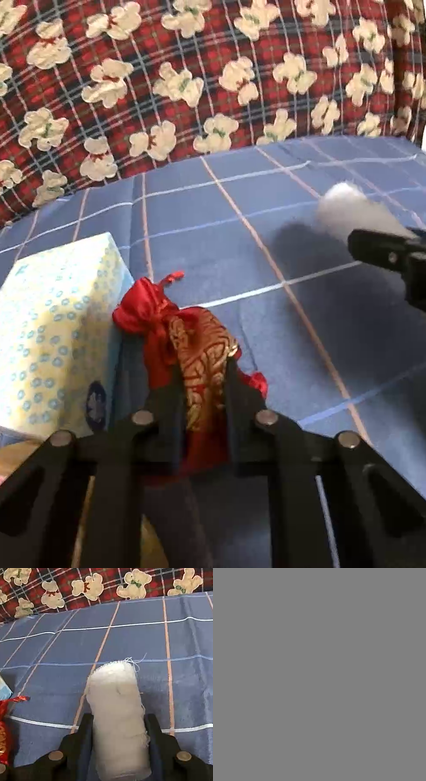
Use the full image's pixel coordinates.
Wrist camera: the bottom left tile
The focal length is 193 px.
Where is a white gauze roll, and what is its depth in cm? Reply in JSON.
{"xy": [119, 723], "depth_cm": 10.3}
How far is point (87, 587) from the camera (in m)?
0.378
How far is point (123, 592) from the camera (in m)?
0.379
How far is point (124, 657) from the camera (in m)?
0.236
